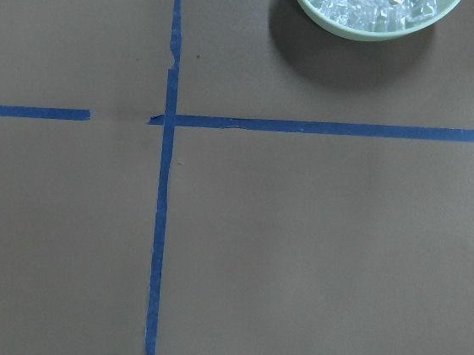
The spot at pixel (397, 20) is 3.4 centimeters above the table.
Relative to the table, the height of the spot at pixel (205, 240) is 0.0 centimeters.
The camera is 33.2 centimeters above the table.
